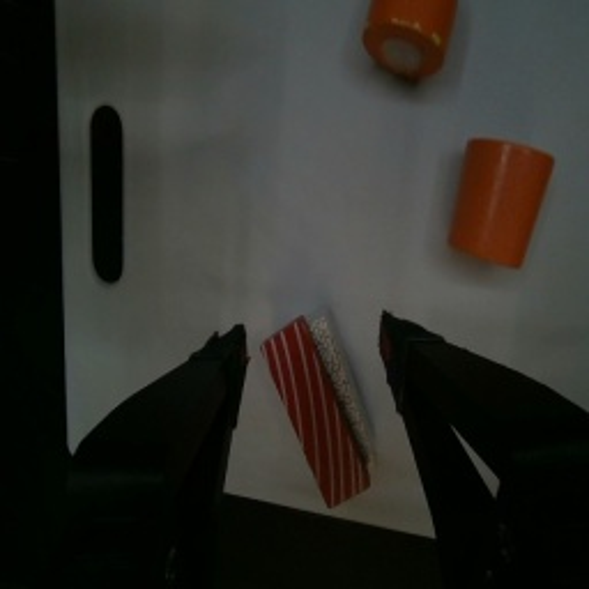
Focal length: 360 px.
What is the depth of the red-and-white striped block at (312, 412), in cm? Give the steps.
True span ≈ 2.7 cm
Edges: (293, 421), (337, 402)
Span in pixels = √((337 - 293)² + (421 - 402)²) = 48 px
Distance from the camera = focal length · true span / span in pixels = 360 · 2.7 / 48 = 20.3 cm
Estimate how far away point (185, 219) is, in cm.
22.3
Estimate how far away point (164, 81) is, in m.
0.214
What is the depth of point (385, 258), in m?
0.203
